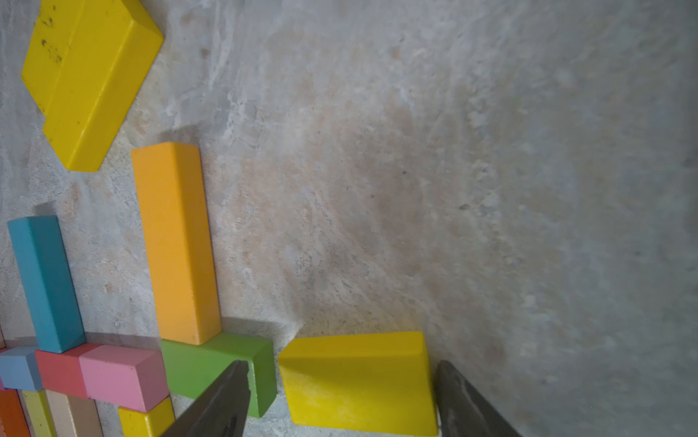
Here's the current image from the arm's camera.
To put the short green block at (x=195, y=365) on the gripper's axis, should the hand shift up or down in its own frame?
down
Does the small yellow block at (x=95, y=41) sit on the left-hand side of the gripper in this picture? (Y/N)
Y.
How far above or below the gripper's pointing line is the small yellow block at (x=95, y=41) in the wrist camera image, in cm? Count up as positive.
11.1
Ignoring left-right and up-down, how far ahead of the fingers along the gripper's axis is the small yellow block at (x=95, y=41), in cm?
7.9
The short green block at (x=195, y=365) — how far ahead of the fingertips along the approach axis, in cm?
1.9
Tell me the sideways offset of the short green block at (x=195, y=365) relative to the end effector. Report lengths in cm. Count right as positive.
-7.3
